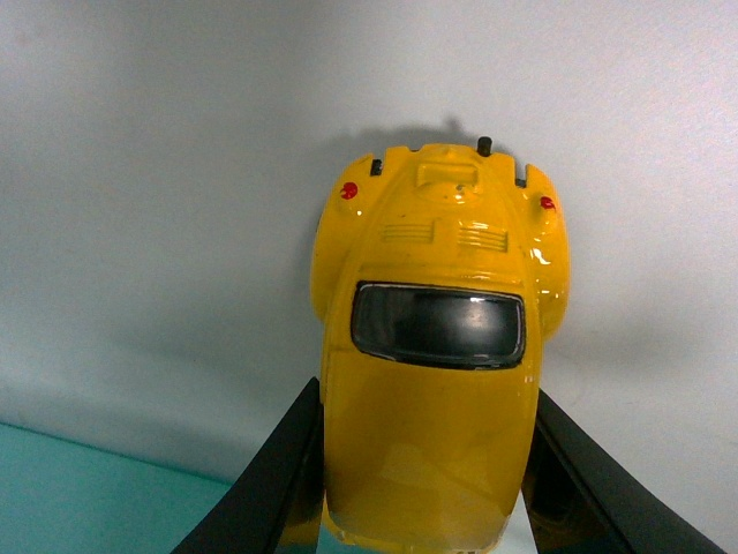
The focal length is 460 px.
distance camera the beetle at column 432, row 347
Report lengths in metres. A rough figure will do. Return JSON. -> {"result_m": 0.07}
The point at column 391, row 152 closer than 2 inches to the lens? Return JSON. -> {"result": false}
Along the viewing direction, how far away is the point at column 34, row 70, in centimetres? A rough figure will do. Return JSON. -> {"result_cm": 10}
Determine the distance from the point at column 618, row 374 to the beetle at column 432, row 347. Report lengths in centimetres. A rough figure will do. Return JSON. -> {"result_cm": 7}
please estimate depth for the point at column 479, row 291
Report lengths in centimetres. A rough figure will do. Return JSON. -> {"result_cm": 7}
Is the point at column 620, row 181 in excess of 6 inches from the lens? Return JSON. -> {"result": false}
